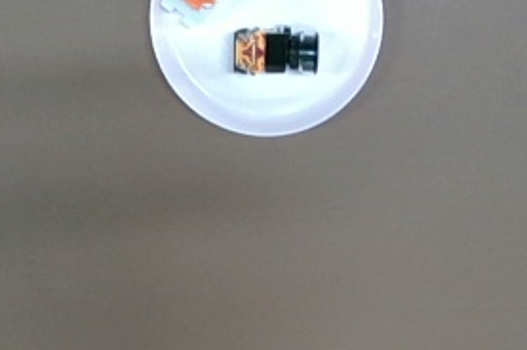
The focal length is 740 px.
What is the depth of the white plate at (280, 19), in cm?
58.9
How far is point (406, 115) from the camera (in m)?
0.613
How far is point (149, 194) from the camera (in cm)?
63.0
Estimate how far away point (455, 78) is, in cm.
60.6
